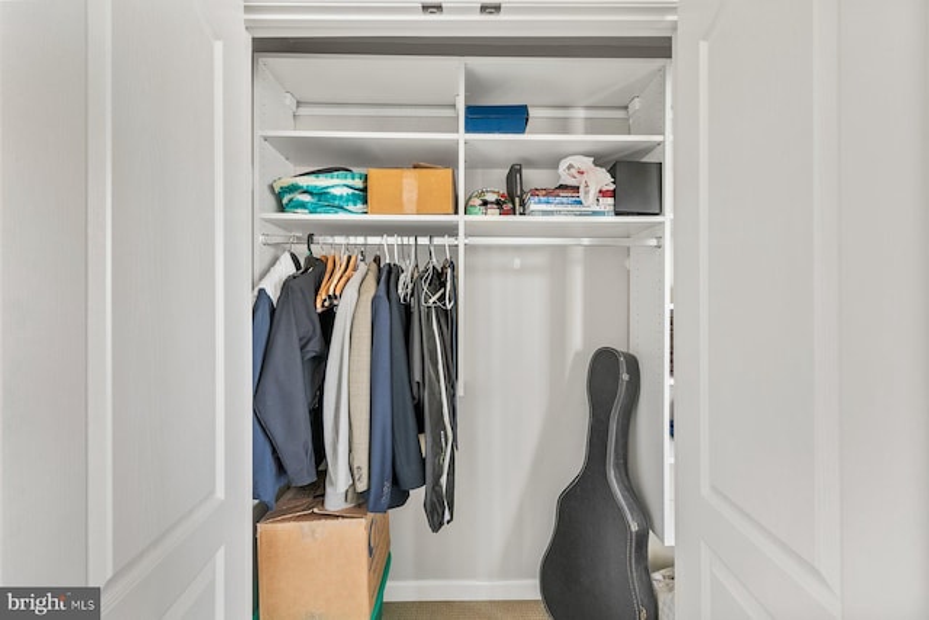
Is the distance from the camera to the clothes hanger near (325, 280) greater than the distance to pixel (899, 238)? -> Yes.
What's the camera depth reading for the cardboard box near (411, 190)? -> 206.9 centimetres.
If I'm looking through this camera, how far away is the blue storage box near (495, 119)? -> 214.8 centimetres.
